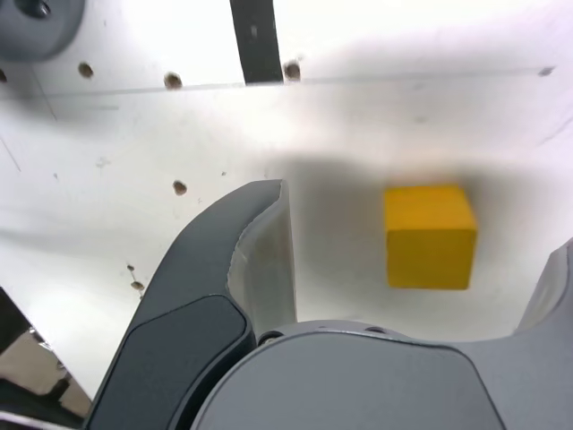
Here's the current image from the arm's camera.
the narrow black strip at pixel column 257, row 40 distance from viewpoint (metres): 0.164
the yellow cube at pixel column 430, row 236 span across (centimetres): 4.0
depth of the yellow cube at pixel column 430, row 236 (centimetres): 16.3
